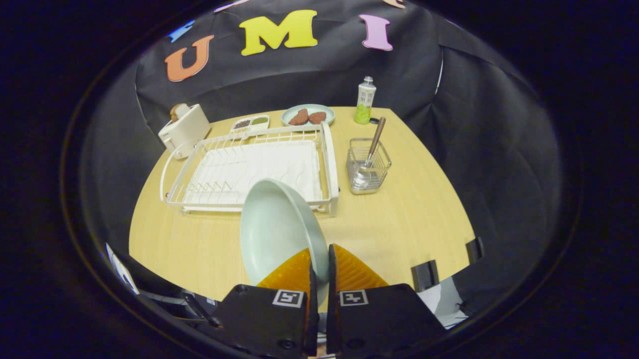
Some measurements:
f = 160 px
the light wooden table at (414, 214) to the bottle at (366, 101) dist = 43.2 cm.
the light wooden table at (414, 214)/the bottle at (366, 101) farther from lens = The bottle.
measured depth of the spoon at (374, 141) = 31.8 cm.
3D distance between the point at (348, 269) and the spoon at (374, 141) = 29.3 cm.
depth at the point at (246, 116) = 68.2 cm.
